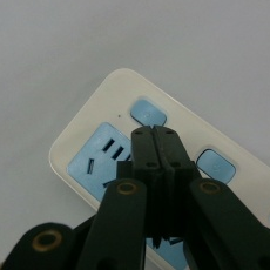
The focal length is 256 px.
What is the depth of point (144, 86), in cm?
13.8
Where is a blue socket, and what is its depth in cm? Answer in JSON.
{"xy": [100, 153], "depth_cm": 13.5}
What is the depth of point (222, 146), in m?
0.126
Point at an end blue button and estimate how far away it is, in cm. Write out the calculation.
Position in the image: (148, 113)
Edges: (134, 105), (161, 125)
Size in the image = sqrt((161 - 134)^2 + (125 - 105)^2) = 34 px
Actual size: about 1.8 cm
Depth = focal length * actual size / size in the image = 256 * 1.8 / 34 = 13.6 cm
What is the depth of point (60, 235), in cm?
5.8
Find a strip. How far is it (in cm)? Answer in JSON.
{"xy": [117, 88], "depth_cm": 14.0}
